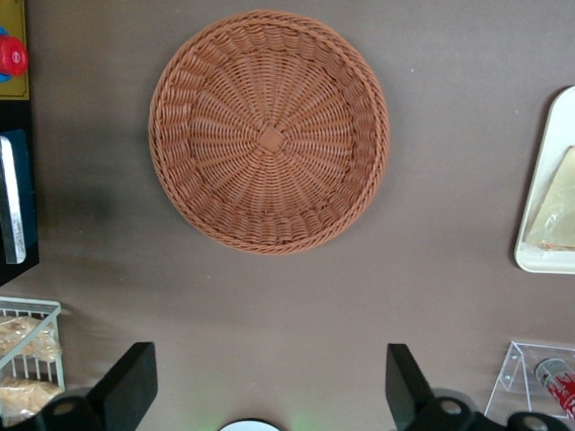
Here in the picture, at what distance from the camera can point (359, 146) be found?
50.3 centimetres

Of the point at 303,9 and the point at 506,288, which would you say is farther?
the point at 506,288

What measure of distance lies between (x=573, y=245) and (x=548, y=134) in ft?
0.514

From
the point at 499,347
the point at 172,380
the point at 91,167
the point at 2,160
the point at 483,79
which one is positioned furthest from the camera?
the point at 172,380

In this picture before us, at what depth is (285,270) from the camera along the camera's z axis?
596 mm

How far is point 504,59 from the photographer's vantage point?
0.488 m

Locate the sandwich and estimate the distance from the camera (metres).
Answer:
(574,212), 0.525 metres

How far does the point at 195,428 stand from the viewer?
704 millimetres

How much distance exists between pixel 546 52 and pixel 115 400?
58.7cm

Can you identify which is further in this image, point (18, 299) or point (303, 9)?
point (18, 299)

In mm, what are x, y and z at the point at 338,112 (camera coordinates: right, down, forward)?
(66, -132, 507)

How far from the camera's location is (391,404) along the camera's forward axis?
13.5 cm

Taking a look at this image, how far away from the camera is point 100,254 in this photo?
1.975 feet

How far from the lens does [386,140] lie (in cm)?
47.2

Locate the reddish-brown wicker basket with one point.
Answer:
[269, 130]

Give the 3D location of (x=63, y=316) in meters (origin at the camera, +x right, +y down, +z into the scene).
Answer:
(-0.360, 0.162, 0.639)

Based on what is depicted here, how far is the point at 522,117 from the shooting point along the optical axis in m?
0.509

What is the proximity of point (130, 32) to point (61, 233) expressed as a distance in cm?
30.4

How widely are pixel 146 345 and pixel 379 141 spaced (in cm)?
38.9
